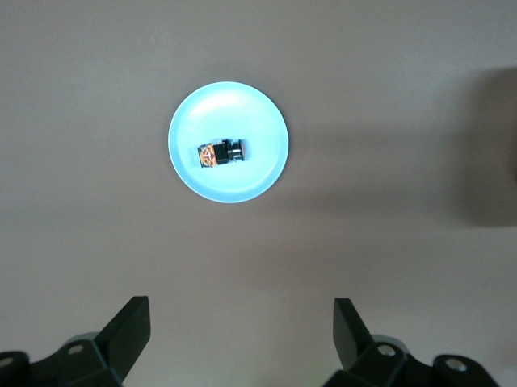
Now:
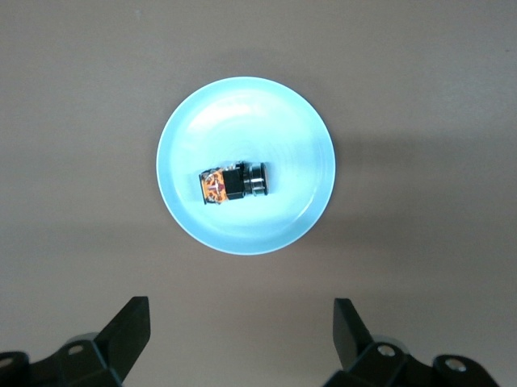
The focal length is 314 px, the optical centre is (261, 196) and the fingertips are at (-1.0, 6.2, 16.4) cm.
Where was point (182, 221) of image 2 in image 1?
[187, 181]
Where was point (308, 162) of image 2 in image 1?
[271, 139]
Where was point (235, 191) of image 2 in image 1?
[222, 158]
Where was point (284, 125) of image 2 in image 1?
[254, 114]
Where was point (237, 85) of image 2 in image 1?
[222, 87]
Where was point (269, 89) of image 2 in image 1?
[243, 89]
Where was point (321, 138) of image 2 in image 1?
[279, 122]
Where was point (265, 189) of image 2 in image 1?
[242, 157]
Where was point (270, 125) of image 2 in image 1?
[244, 114]
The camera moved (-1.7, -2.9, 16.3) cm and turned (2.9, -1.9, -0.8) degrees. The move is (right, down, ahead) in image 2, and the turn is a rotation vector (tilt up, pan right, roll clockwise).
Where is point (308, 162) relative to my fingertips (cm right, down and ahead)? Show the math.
Same point in image 1: (271, 139)
Lens distortion: small
With the camera's turn undone = (271, 139) rotated by (-2.9, 1.9, 0.8) degrees = (282, 155)
Parallax in x = 282 − 308 = -26 px
Pixels from centre = 282 − 261 = 21 px
Depth = (focal length × move right − pixels from centre × move ahead) ÷ parallax = (314 × (-1.7) − 21 × 16.3) ÷ (-26) = (-533.8 − 342.3) ÷ (-26) = -876.1 ÷ (-26) = 33.7 cm
Right of the camera = (x − centre x) × depth ÷ focal length = (308 − 261) × 33.7 ÷ 314 = 5.0 cm
Down from the camera = (y − centre y) × depth ÷ focal length = (162 − 196) × 33.7 ÷ 314 = -3.6 cm
From the fingertips = (right, down, depth) − fingertips = (5.0, -3.6, 33.7) − (-1.0, 6.2, 16.4) = (6.0, -9.8, 17.3) cm
Between the fingers? no
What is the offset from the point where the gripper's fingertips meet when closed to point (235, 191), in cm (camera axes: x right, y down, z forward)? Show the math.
Same point in image 1: (222, 158)
Lens distortion: small
With the camera's turn undone = (222, 158) rotated by (-2.9, 1.9, 0.8) degrees = (233, 174)
Parallax in y = 174 − 191 = -17 px
Pixels from centre = 174 − 196 = -22 px
Depth = (focal length × move down − pixels from centre × move ahead) ÷ parallax = (314 × (-2.9) − (-22) × 16.3) ÷ (-17) = (-910.6 − (-358.6)) ÷ (-17) = -552 ÷ (-17) = 32.5 cm
Right of the camera = (x − centre x) × depth ÷ focal length = (235 − 261) × 32.5 ÷ 314 = -2.7 cm
Down from the camera = (y − centre y) × depth ÷ focal length = (191 − 196) × 32.5 ÷ 314 = -0.5 cm
From the fingertips = (right, down, depth) − fingertips = (-2.7, -0.5, 32.5) − (-1.0, 6.2, 16.4) = (-1.7, -6.7, 16.1) cm
Between the fingers? no
